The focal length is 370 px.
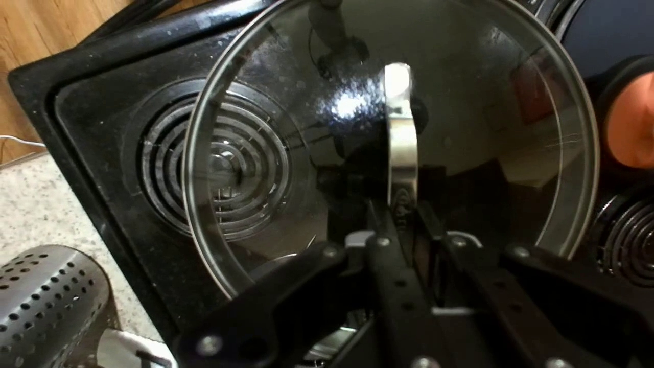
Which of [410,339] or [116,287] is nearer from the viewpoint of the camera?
[410,339]

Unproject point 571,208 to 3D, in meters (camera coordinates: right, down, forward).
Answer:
(0.139, 0.014, 0.215)

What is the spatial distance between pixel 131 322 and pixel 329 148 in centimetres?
41.1

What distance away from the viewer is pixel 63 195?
420 mm

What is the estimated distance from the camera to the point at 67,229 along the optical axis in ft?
1.425

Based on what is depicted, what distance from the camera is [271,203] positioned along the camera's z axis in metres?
0.238

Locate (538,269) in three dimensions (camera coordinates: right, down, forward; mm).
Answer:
(62, 25, 111)

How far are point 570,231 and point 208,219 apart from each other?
20.9 centimetres

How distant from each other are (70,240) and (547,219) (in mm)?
486

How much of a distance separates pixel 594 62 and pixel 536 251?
0.338m

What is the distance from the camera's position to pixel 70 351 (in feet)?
1.282

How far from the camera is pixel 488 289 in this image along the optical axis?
0.095 meters

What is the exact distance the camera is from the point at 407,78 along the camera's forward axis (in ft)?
0.618

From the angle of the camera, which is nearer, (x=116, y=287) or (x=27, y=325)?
(x=27, y=325)

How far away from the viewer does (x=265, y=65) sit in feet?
0.710

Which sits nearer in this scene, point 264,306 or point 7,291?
point 264,306

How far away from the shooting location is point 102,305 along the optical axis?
0.442 meters

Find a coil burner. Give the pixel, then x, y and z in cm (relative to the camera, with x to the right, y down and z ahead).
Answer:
(166, 168), at (-16.2, -1.6, 37.0)
